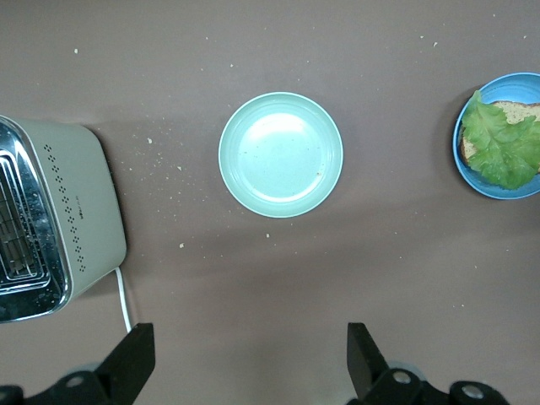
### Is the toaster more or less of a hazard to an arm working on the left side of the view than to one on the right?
more

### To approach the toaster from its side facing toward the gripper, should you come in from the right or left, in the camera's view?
right

